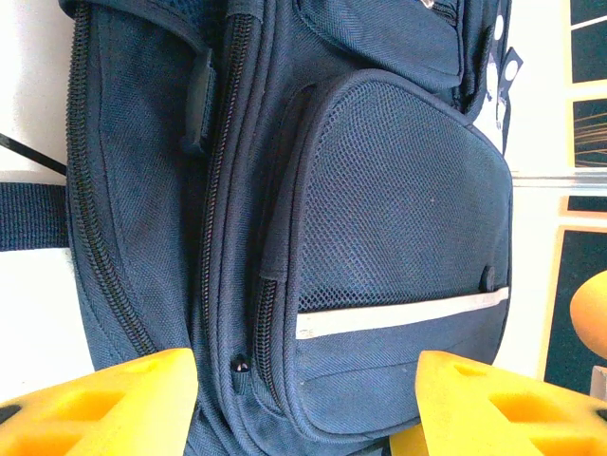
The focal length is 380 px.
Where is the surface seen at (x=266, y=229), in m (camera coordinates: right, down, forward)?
(-0.013, 0.000, 0.136)

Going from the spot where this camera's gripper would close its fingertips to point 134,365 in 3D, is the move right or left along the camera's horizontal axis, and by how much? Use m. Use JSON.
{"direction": "left", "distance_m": 0.038}

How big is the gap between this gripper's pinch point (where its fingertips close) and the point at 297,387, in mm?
51

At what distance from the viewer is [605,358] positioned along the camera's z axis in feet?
2.125

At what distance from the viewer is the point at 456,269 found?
213mm

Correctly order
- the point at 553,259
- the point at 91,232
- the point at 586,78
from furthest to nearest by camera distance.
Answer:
the point at 553,259, the point at 586,78, the point at 91,232

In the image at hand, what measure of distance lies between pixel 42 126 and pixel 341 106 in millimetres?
114

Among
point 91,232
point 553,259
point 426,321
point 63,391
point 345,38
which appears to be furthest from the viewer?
point 553,259

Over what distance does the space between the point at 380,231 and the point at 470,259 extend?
9.8 centimetres

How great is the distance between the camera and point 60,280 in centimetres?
15.0

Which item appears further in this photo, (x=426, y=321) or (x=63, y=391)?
(x=426, y=321)

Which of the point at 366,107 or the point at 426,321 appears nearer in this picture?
the point at 366,107

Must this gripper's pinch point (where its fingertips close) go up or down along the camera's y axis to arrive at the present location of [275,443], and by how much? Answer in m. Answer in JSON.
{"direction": "down", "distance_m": 0.060}

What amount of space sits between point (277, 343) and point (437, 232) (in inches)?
4.23

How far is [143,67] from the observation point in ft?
0.416

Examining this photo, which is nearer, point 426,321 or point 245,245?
point 245,245

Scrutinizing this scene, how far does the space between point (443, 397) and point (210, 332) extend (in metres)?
0.083

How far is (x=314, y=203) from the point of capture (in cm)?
13.3

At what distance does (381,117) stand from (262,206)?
0.198 feet

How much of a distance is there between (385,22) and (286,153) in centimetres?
8.0

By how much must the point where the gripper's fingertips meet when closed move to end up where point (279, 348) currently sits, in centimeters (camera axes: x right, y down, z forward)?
(-0.9, 0.7, 3.8)

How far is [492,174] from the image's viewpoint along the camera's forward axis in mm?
244

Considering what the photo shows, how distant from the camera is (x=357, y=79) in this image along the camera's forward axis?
13.8 cm

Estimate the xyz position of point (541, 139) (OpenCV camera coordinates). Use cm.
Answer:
(44.7, -17.0, 69.4)

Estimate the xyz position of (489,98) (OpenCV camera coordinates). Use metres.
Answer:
(0.131, -0.091, 0.258)

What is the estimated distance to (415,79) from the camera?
0.581 feet

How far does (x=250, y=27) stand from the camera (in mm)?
126
